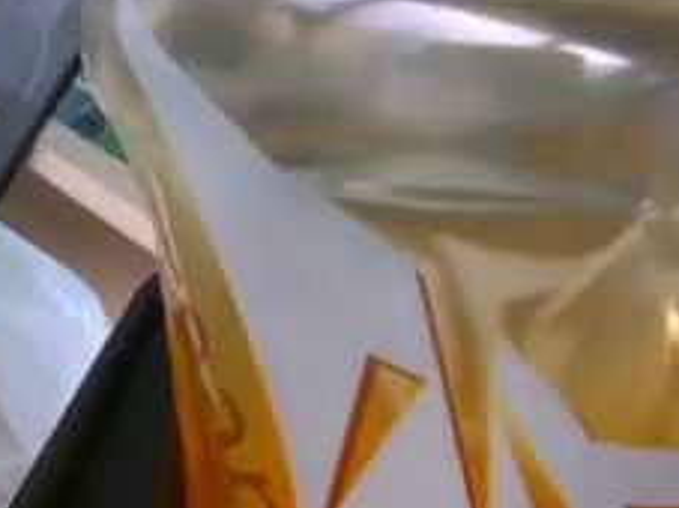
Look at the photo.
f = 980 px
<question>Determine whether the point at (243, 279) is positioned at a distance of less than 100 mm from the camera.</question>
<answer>yes</answer>
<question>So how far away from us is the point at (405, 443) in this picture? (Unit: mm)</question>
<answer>The depth is 74 mm.</answer>
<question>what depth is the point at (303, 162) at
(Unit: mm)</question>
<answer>The depth is 76 mm.</answer>
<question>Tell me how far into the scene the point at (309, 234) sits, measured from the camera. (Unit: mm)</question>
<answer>74 mm from the camera.</answer>
